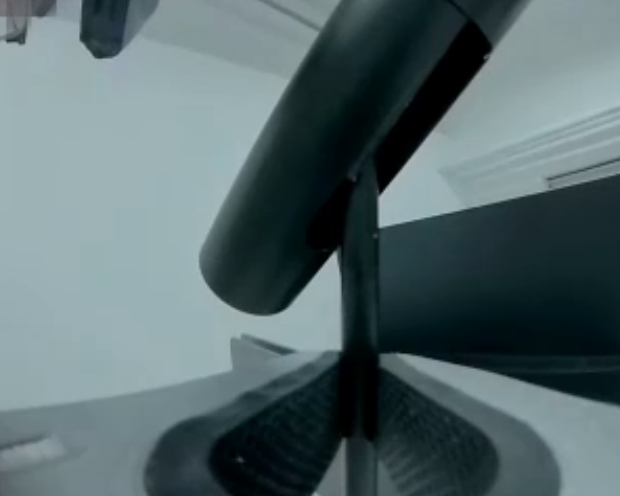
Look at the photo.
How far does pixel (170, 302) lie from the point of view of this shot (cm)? About 144.3 cm.
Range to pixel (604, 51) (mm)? Pixel (604, 51) sits about 1784 mm away.
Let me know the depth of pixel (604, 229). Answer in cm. Roughly 28.8 cm from the viewpoint.
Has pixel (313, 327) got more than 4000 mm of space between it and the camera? no
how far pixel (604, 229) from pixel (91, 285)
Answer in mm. It comes to 1632 mm.
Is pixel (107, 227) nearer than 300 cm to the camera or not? yes
